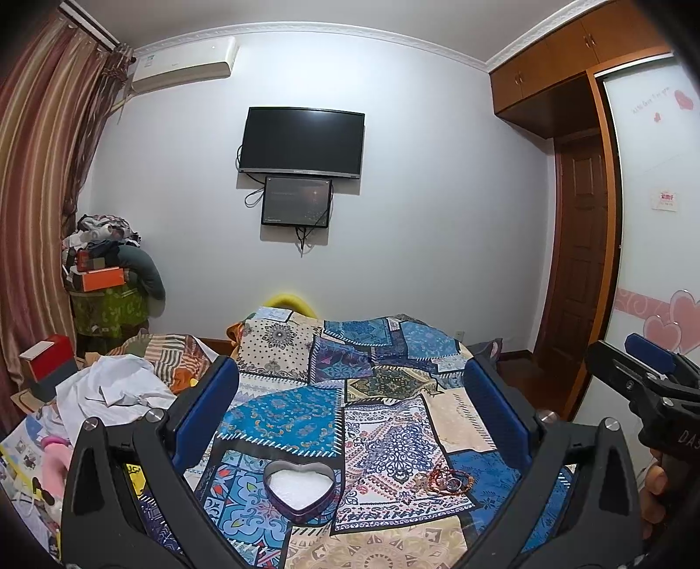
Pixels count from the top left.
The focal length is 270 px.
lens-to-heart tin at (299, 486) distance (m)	0.28
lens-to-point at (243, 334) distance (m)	0.78
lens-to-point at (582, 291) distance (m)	1.43
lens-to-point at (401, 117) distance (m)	1.55
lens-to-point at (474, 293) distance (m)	1.85
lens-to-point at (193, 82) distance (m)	1.26
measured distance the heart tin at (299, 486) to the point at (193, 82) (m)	2.23
